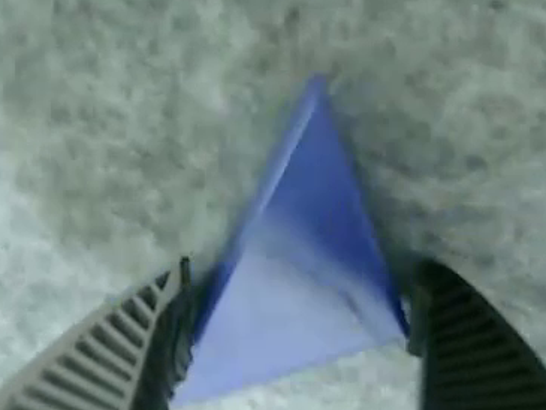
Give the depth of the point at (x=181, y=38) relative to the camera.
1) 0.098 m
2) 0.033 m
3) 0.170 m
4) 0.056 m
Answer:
1)
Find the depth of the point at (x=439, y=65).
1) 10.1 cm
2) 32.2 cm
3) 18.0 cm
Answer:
1)
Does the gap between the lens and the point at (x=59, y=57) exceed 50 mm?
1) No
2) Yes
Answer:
2)
